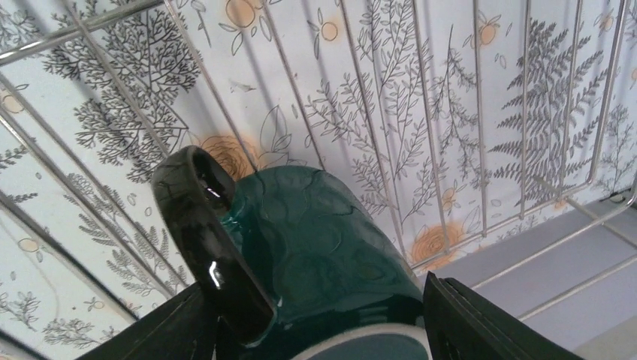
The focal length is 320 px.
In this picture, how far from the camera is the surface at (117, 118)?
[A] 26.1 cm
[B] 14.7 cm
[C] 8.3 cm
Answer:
B
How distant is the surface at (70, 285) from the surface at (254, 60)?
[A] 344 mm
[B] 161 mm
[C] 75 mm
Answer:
B
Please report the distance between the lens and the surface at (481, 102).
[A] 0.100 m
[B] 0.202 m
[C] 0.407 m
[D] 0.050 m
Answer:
B
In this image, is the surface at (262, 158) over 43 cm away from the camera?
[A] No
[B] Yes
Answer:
A
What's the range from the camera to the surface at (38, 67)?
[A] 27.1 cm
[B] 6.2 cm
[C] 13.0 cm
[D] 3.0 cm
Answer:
C
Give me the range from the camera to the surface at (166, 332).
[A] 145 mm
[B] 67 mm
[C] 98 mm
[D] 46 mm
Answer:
B
